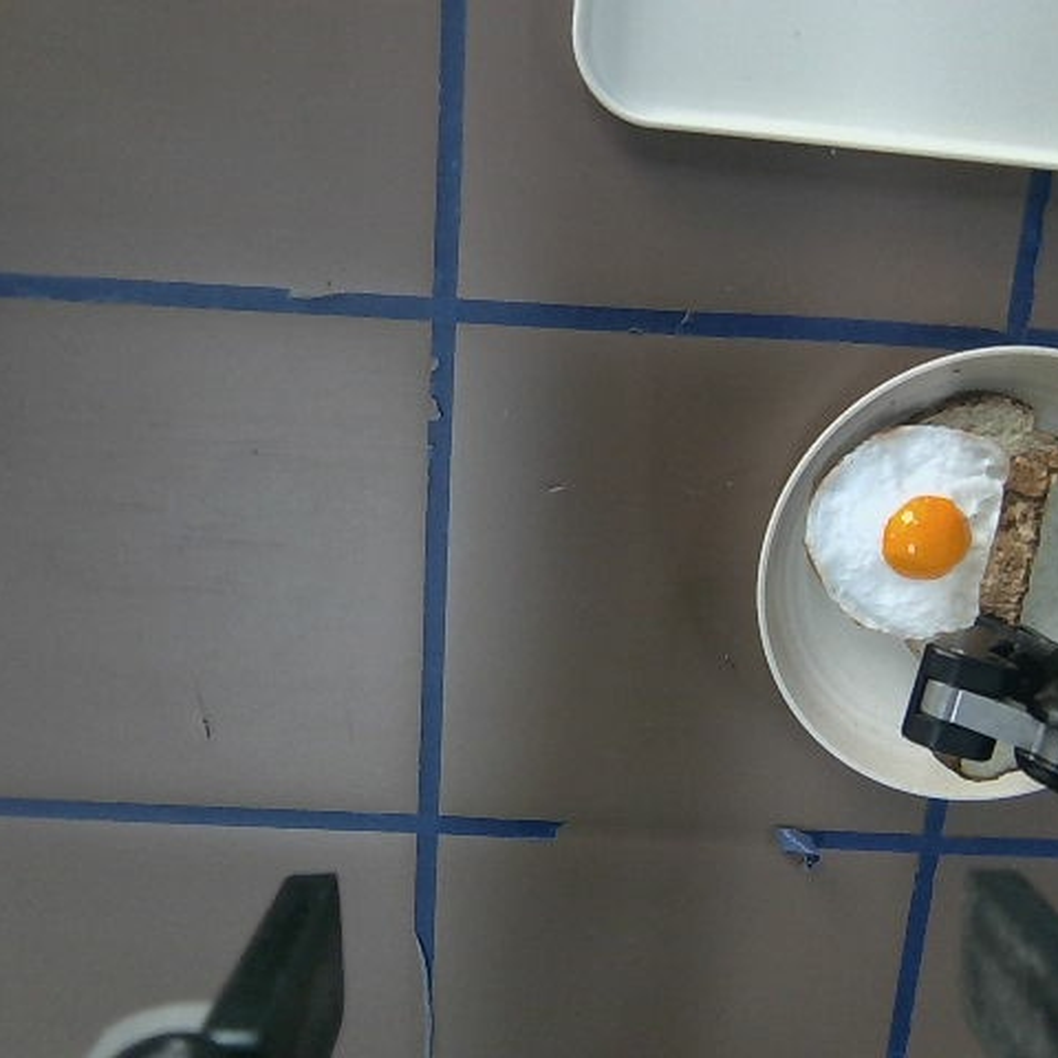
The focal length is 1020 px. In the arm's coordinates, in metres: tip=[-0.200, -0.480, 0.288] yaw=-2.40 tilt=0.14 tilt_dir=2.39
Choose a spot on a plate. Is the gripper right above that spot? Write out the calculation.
Plate: at (845, 677)
Spot straight below the gripper: (584, 500)
Offset right in the picture ≈ 0.118 m
Offset up in the picture ≈ -0.082 m
Picture right, in the arm's axes = (cos(yaw), sin(yaw)) = (cos(-2.40), sin(-2.40)) = (-0.737, -0.675)
Picture up, in the arm's axes = (-sin(yaw), cos(yaw)) = (0.675, -0.737)
Move = offset right · picture right + offset up · picture up = 0.118 · (-0.737, -0.675) + (-0.082) · (0.675, -0.737) = (-0.142, -0.019) m
Target = tip + move = (-0.200, -0.480) + (-0.142, -0.019) = (-0.342, -0.499) m
Distance to move = √((-0.142)² + (-0.019)²) = 0.143 m
Lined up (within 0.02 m)? 0.143 ≥ 0.02, so no
